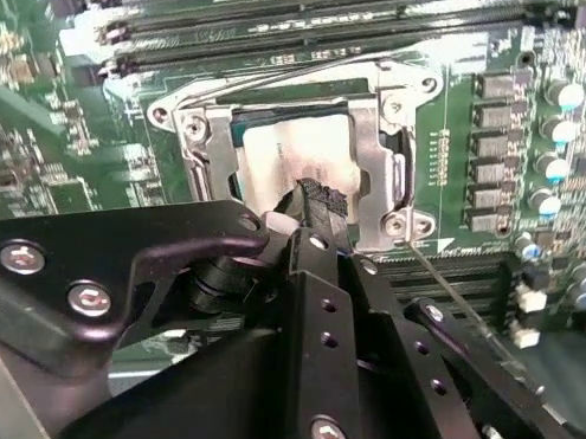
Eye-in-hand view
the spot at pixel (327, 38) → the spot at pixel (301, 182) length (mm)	47
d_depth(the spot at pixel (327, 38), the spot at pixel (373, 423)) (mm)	77
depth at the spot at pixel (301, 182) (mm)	156
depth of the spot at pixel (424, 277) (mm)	200
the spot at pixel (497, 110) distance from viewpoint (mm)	159
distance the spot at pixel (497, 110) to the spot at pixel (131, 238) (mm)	129
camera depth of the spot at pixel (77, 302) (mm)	66
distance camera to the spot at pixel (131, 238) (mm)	85
